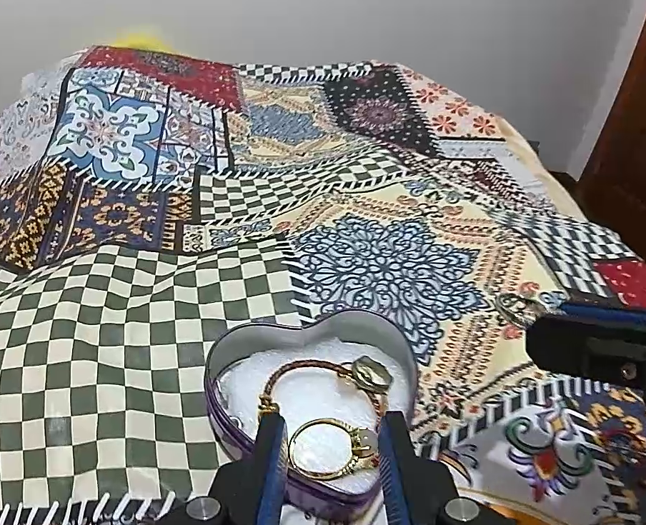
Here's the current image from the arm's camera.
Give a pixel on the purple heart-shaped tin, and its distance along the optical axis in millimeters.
233,356, 207 millimetres
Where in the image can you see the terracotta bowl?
Not in this picture
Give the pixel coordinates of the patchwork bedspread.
105,356
